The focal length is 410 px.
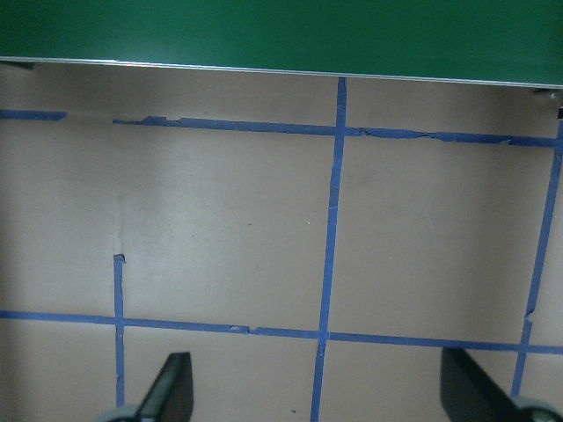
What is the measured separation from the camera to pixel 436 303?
47.7cm

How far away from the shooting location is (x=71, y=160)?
0.460m

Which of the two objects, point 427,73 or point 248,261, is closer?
point 427,73

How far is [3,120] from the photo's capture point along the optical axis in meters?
0.454

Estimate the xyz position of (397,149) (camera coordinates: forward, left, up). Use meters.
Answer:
(0.447, -0.123, 0.067)

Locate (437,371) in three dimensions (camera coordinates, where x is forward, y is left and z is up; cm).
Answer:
(49.2, -18.5, -19.5)

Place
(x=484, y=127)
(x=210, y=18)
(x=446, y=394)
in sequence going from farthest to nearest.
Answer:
(x=484, y=127) → (x=210, y=18) → (x=446, y=394)

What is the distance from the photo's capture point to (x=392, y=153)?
1.468ft

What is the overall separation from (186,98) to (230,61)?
10.1 cm

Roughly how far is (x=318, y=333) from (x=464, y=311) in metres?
0.173

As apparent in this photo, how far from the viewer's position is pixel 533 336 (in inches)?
18.91

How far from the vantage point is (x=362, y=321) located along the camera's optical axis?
484 millimetres

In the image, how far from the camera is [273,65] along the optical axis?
36.3 centimetres

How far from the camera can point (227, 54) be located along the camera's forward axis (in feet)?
1.187

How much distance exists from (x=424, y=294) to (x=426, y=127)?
0.191 meters

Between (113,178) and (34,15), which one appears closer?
(34,15)

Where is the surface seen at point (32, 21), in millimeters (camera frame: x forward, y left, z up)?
(359, 224, 168)

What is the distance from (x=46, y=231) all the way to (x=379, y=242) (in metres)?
0.389

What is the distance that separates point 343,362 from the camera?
494mm

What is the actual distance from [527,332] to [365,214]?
0.792 feet

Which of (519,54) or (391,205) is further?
(391,205)

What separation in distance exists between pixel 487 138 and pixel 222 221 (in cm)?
30.7

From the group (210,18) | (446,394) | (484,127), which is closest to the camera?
(446,394)
